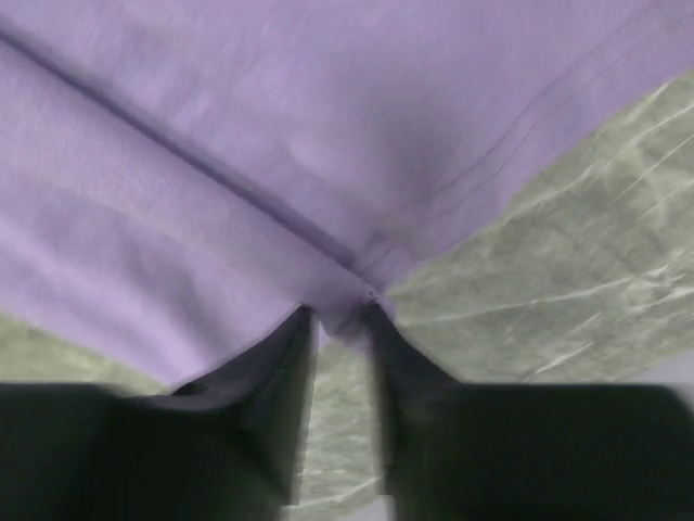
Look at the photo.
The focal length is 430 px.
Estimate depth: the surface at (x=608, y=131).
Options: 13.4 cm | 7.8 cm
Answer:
13.4 cm
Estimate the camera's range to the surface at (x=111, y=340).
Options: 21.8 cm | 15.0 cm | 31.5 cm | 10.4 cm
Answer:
15.0 cm
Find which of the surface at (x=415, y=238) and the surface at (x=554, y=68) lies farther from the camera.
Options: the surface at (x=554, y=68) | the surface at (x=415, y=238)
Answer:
the surface at (x=415, y=238)
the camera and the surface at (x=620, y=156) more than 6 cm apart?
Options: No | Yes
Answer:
Yes
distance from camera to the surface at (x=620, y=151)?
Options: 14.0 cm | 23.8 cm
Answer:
14.0 cm
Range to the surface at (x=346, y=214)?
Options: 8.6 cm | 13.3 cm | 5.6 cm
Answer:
13.3 cm
